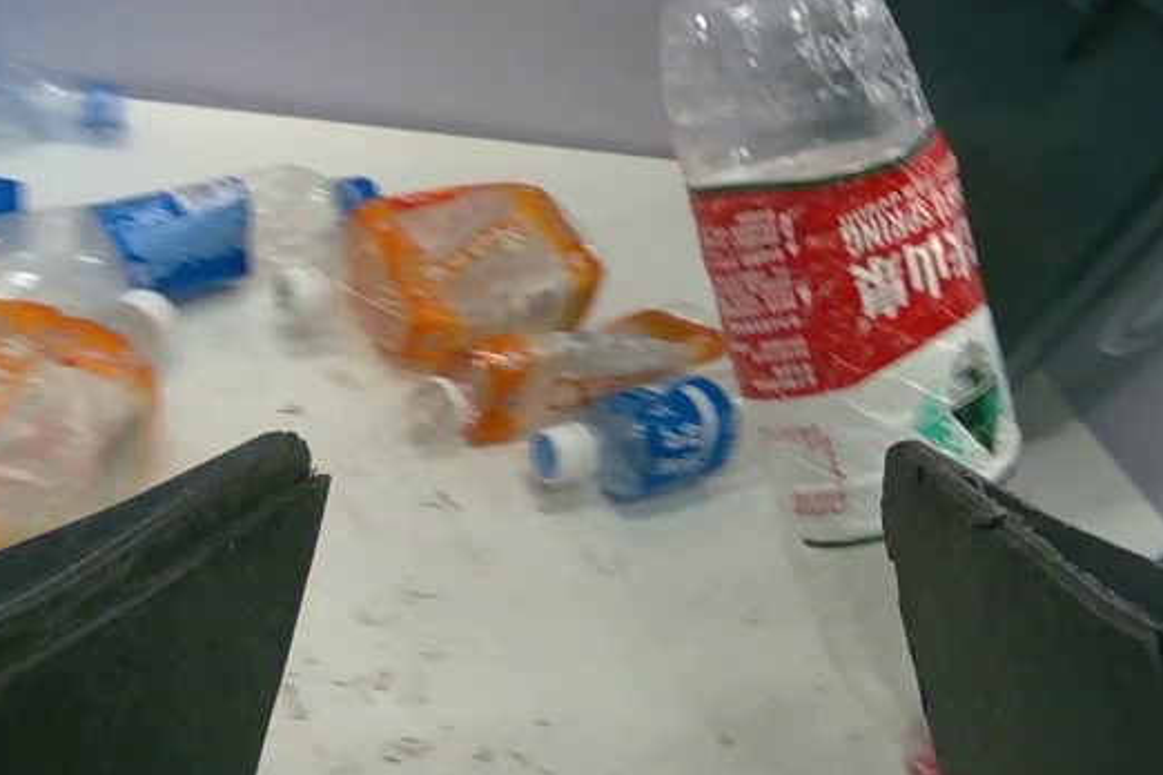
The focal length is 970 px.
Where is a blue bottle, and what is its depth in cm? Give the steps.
Location: (656, 435)
Edge pixels: (623, 392), (649, 498)
Apparent size = sqrt((649 - 623)^2 + (498 - 392)^2) = 109 px
Physical size: about 6.1 cm
Distance = focal length * physical size / apparent size = 970 * 6.1 / 109 = 54.3 cm
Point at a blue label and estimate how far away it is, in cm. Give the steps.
Location: (177, 228)
Edge pixels: (119, 255), (248, 229)
Apparent size = sqrt((248 - 119)^2 + (255 - 229)^2) = 132 px
Physical size: about 6.7 cm
Distance = focal length * physical size / apparent size = 970 * 6.7 / 132 = 49.2 cm
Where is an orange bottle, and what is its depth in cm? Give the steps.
Location: (471, 257)
Edge pixels: (352, 293), (591, 253)
Apparent size = sqrt((591 - 352)^2 + (293 - 253)^2) = 242 px
Physical size: about 14.7 cm
Distance = focal length * physical size / apparent size = 970 * 14.7 / 242 = 58.9 cm
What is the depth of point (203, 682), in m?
0.109
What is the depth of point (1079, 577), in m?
0.089
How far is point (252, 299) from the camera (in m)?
0.559
